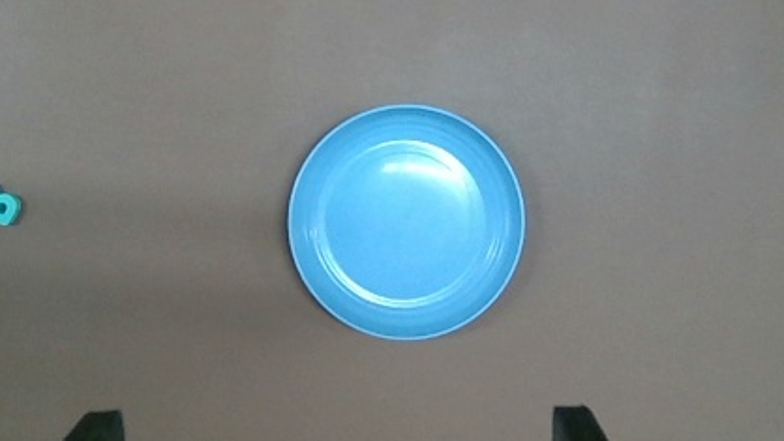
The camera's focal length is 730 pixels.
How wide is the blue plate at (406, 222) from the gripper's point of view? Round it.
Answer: About 20 centimetres.
